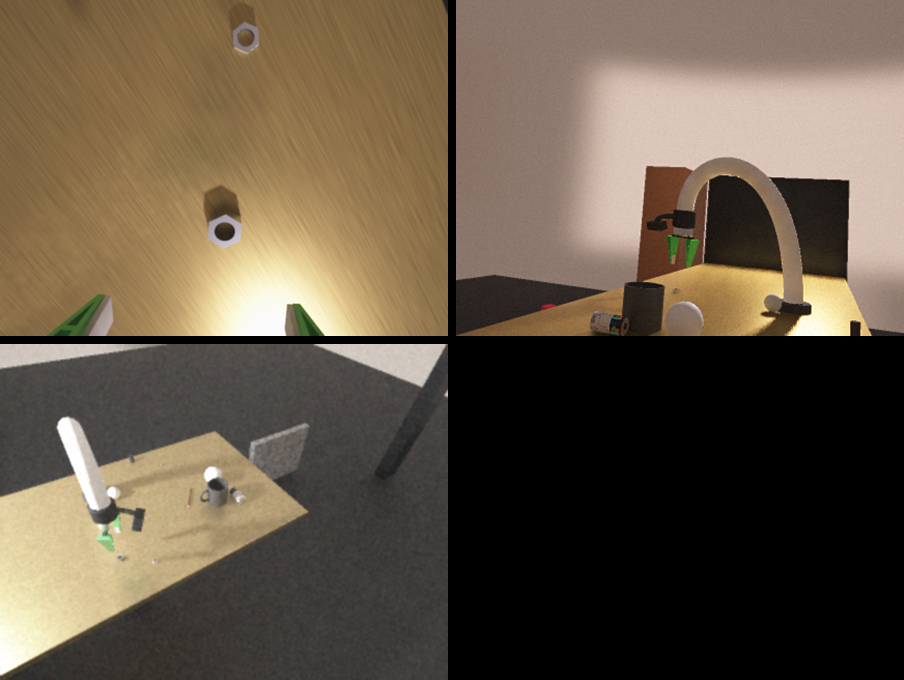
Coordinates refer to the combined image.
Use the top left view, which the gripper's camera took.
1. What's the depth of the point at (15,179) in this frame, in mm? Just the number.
183
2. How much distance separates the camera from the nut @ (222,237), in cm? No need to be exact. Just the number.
19
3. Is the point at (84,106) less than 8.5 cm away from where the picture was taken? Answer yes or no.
no
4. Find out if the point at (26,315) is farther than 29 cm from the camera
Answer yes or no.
no
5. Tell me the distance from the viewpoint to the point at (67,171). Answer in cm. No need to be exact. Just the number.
18
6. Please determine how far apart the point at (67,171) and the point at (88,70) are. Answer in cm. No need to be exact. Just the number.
6
